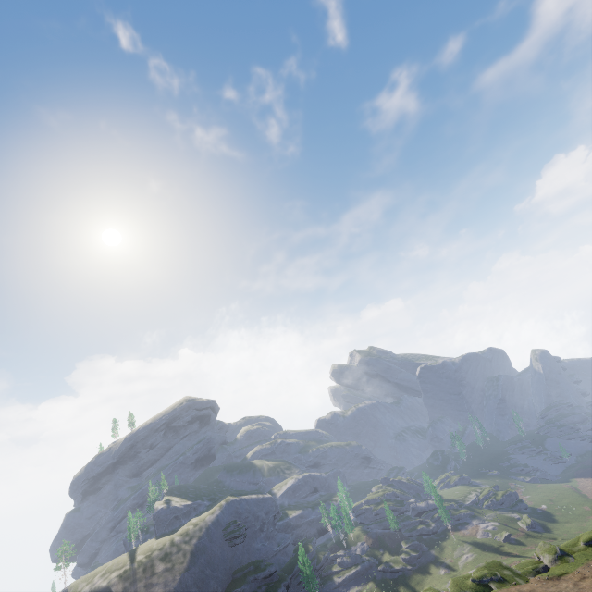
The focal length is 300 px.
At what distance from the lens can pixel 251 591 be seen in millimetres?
76812

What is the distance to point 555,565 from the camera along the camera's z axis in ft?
147

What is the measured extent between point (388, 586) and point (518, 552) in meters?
34.5

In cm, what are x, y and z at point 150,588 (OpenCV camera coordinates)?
(-3642, 7319, 7400)

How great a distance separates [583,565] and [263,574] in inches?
2797

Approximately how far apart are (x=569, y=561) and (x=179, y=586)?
8355 centimetres

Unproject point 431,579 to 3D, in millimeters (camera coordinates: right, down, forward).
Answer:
(35280, 73811, 77062)

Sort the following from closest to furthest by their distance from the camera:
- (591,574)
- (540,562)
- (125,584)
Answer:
(591,574) → (540,562) → (125,584)

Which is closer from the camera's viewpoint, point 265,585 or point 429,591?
point 429,591

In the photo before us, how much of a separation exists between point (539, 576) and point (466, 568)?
145ft

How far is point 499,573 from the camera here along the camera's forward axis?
142 ft

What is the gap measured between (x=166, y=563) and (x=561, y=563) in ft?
290

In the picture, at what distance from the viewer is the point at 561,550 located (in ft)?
152

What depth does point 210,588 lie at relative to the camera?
77062mm

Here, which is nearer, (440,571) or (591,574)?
(591,574)

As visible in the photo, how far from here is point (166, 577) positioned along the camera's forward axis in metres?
76.2

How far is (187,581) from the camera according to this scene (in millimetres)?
76250

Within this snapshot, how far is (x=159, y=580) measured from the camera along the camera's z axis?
75.7 meters

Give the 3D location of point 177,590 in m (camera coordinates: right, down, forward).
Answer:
(-29.64, 73.47, 73.81)

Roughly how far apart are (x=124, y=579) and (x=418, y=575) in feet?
253

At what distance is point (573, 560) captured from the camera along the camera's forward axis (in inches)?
1753

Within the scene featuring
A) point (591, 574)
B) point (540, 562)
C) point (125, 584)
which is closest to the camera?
point (591, 574)

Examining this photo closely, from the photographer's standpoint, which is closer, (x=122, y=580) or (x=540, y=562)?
(x=540, y=562)
